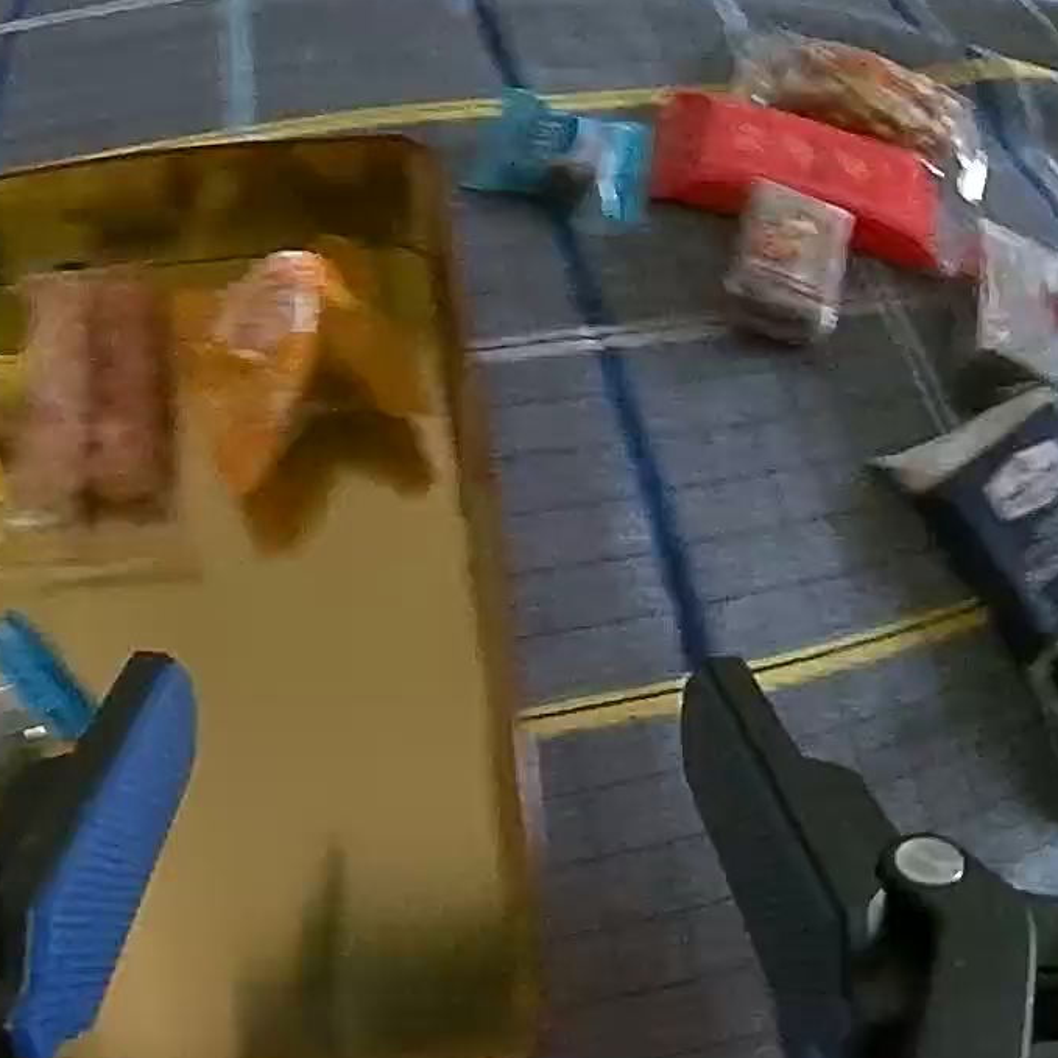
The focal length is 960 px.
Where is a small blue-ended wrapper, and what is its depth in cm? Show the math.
Location: (560, 155)
Endpoints: (485, 136), (649, 174)
Apparent size = √((649 - 485)² + (174 - 136)²) = 168 px
Actual size ≈ 5.7 cm
Depth = focal length × actual size / apparent size = 960 × 5.7 / 168 = 32.6 cm
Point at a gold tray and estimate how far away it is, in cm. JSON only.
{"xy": [335, 915], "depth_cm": 19.6}
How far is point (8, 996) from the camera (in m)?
0.06
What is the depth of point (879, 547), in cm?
24.5
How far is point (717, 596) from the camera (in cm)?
23.8
